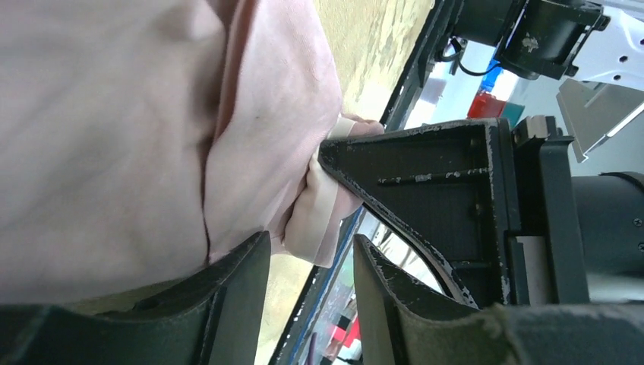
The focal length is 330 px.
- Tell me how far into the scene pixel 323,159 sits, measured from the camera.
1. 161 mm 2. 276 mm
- 1.
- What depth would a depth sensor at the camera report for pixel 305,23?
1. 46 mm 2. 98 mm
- 2.
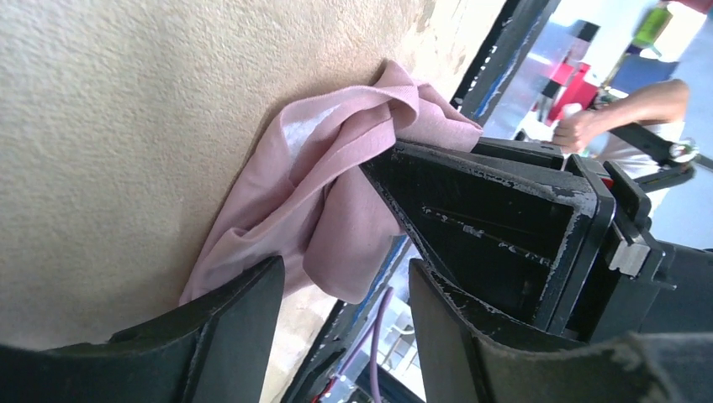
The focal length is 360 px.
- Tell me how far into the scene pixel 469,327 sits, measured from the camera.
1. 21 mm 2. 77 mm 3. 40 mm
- 2.
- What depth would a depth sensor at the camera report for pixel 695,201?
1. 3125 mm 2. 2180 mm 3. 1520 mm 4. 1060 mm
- 2.
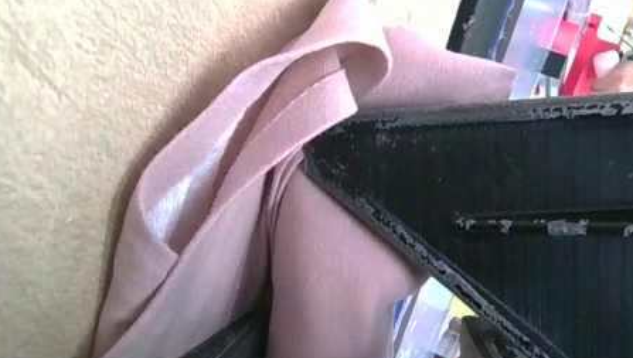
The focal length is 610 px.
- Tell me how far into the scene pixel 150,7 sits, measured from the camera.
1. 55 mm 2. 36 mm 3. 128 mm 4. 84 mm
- 4.
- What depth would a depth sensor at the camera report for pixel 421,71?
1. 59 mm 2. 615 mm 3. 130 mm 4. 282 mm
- 3.
